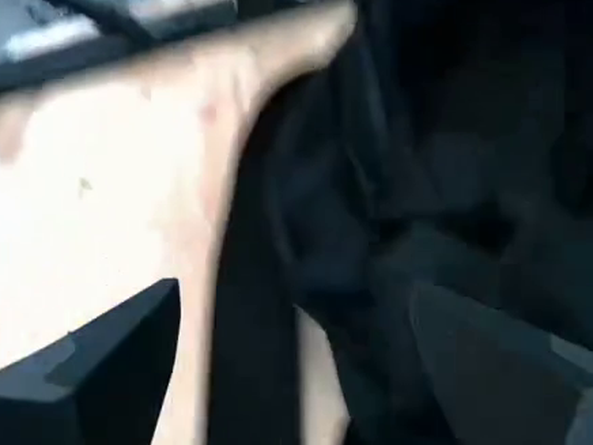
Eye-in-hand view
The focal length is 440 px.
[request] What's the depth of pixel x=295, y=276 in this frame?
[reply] It's roughly 23 cm from the lens.
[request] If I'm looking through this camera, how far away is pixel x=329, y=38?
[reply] 42 cm, roughly.
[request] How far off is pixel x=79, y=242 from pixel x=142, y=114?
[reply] That's roughly 15 cm.
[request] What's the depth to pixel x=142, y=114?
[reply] The camera is 40 cm from pixel x=142, y=114.
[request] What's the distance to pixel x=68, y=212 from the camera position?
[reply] Close to 32 cm.
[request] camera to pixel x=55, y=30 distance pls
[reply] Roughly 56 cm.
